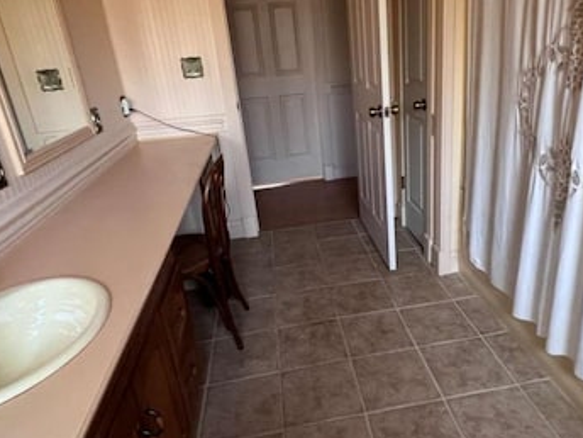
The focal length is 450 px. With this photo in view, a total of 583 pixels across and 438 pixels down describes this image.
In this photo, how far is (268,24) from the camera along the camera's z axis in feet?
12.9

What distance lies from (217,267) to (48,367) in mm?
1213

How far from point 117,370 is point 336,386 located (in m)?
1.09

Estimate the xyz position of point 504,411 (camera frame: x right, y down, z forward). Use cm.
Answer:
(81, 73, 163)

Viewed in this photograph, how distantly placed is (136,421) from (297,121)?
11.4ft

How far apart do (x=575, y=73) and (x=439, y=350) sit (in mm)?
1278

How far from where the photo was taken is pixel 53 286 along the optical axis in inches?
49.6

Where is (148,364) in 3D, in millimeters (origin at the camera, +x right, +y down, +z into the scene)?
(-354, 368, 1210)

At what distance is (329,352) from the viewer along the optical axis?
2.06 m

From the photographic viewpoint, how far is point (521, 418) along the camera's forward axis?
1587mm

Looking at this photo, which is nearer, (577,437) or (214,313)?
(577,437)

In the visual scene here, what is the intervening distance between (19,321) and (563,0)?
5.74 ft

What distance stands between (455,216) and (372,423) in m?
1.24

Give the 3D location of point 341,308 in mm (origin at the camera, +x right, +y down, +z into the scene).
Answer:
(281, 465, 2353)

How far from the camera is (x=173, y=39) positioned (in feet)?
9.16

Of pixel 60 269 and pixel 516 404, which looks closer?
pixel 60 269

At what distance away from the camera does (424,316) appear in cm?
220

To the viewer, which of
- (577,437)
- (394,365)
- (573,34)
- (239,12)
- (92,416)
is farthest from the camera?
(239,12)

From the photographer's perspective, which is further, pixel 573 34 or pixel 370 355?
pixel 370 355

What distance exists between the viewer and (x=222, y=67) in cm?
285

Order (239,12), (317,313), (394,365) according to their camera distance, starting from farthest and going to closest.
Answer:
(239,12), (317,313), (394,365)

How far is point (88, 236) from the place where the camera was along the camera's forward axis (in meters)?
1.58

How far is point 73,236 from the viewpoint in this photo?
5.22 ft
